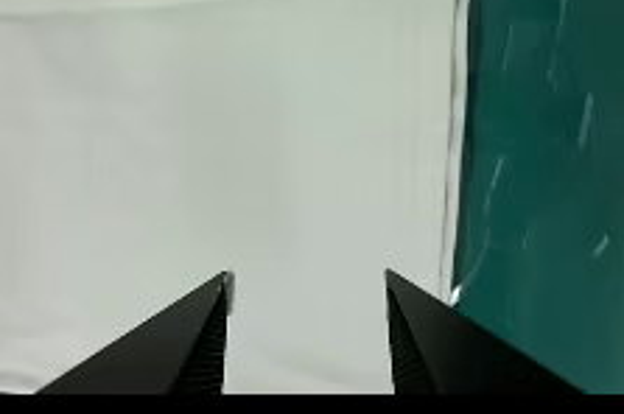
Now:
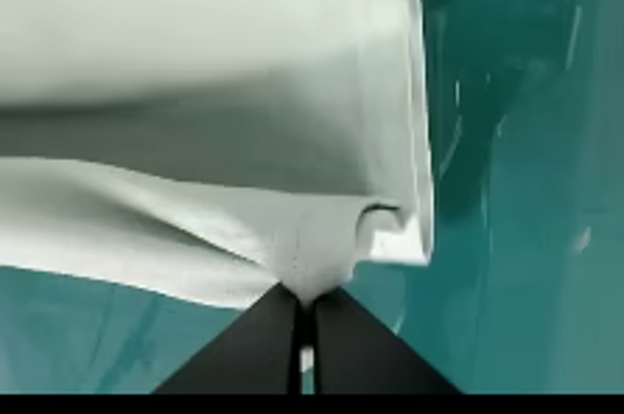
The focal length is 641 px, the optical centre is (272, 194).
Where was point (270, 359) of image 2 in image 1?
on the gripper
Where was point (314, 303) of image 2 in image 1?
on the gripper
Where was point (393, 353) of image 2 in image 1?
on the gripper
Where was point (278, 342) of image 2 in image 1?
on the gripper
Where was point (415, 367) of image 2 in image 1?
on the gripper
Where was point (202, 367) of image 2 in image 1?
on the gripper
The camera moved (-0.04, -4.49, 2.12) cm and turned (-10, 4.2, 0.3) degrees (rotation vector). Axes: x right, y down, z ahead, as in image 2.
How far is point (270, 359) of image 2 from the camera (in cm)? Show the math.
In image 1: it moves with the camera, so can't triangulate
Depth by eye: about 11.5 cm
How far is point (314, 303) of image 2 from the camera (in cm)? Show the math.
In image 1: it moves with the camera, so can't triangulate
Depth by eye: about 14.6 cm
